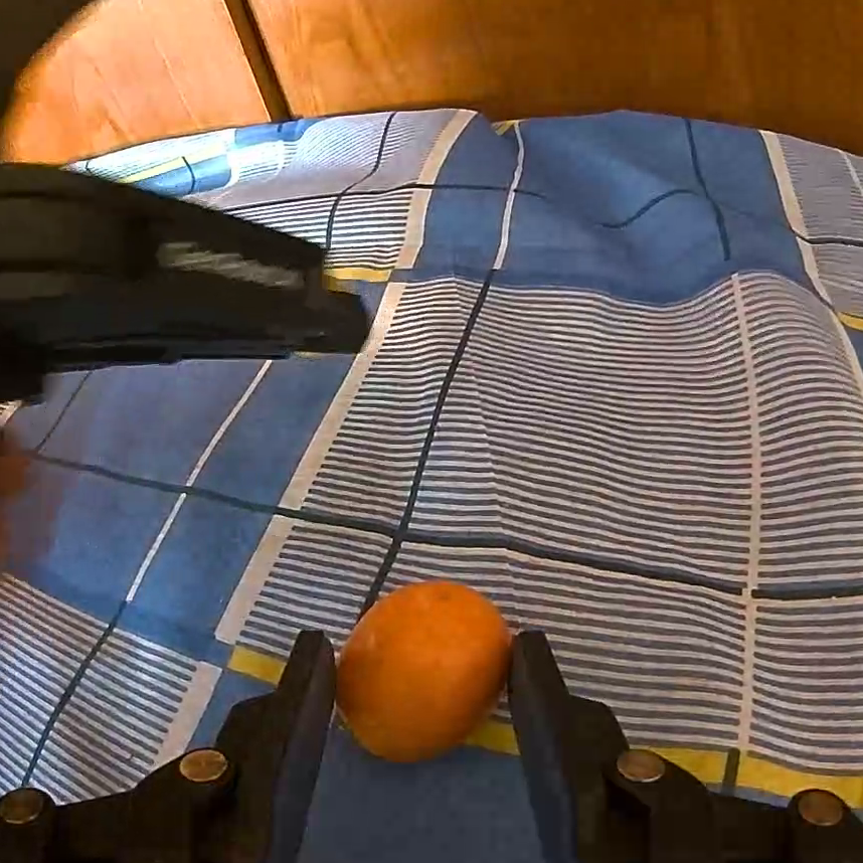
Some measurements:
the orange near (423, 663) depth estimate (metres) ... 0.114
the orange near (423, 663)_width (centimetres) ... 3.9
